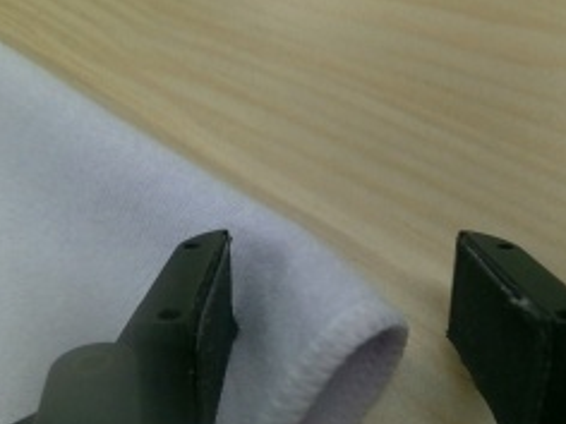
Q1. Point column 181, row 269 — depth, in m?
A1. 0.084

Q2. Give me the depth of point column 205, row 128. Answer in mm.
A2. 146

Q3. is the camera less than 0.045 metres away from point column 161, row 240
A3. no

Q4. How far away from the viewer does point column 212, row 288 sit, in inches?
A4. 3.2

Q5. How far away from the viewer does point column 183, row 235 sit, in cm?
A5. 11.1

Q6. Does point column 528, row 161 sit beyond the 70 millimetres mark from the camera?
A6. yes

